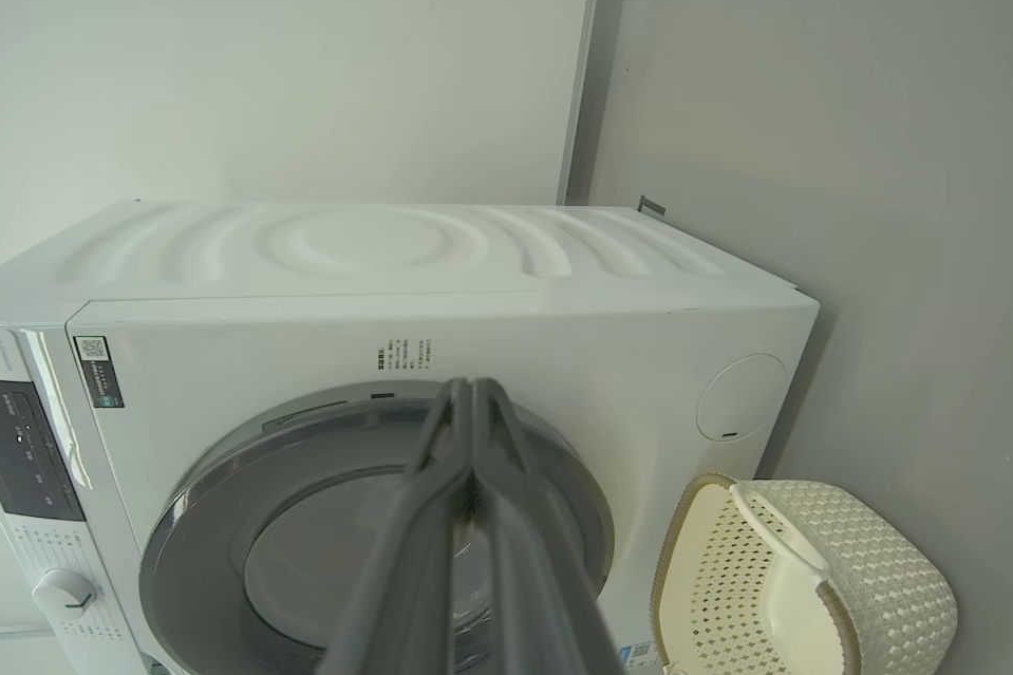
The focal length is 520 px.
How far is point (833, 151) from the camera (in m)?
0.559
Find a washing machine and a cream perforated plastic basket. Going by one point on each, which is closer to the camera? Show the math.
Washing machine: at (192, 364), depth ≈ 41.8 cm
Cream perforated plastic basket: at (793, 655), depth ≈ 57.3 cm
Compare the depths: 41.8 < 57.3
Closer: washing machine
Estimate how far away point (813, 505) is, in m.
0.479
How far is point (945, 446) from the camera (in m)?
0.427
